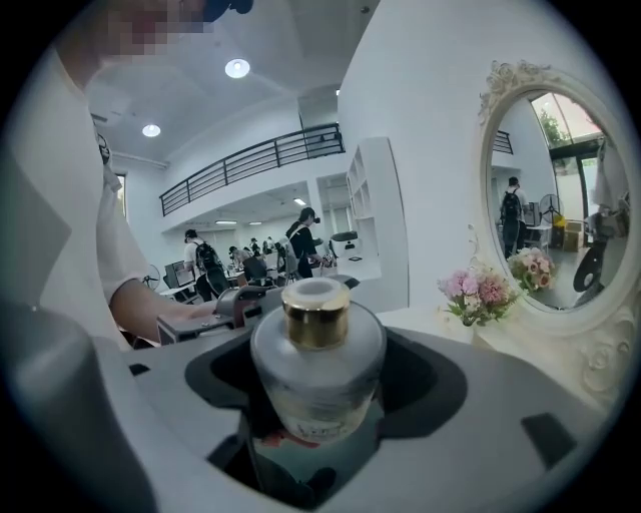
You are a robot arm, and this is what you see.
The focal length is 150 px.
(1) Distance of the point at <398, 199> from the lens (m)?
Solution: 1.08
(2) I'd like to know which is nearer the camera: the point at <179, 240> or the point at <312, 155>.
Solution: point at <312, 155>
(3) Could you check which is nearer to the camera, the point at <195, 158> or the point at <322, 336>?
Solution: point at <322, 336>
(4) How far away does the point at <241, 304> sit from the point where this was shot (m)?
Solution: 0.13
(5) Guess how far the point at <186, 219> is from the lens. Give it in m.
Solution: 3.68
